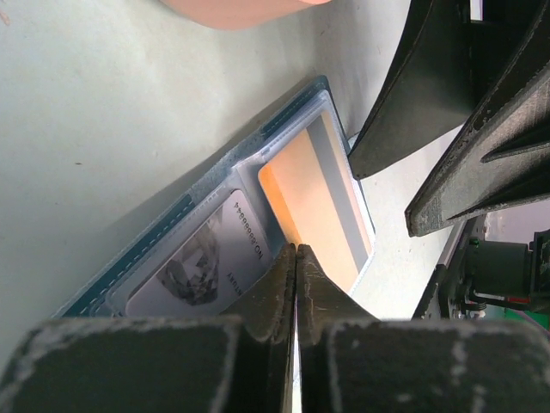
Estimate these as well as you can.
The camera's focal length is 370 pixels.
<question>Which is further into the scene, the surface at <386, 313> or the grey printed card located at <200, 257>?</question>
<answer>surface at <386, 313></answer>
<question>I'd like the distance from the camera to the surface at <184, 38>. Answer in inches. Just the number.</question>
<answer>4.8</answer>
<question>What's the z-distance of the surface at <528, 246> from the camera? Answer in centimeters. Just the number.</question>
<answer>39.2</answer>
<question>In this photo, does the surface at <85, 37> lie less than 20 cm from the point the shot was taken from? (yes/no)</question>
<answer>Yes</answer>
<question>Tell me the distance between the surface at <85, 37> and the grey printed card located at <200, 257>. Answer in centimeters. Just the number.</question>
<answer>6.6</answer>
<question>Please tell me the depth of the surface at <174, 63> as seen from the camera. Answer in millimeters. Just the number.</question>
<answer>118</answer>
